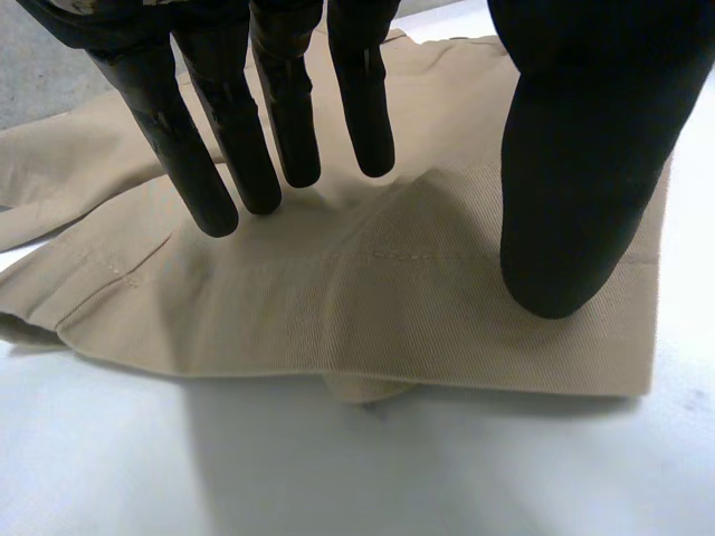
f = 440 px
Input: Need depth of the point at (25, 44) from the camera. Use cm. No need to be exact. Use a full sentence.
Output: The camera sees the point at (25, 44) at a depth of 56cm.
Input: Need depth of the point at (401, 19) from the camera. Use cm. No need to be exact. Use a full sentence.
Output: From the lens, the point at (401, 19) is about 77cm away.
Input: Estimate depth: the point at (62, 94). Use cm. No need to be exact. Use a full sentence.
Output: The point at (62, 94) sits 60cm from the camera.
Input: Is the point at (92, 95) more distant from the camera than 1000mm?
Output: No.
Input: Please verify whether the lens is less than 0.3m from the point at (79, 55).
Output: No.
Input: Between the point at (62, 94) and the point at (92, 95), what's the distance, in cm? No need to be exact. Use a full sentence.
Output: The Euclidean distance from the point at (62, 94) to the point at (92, 95) measures 4cm.
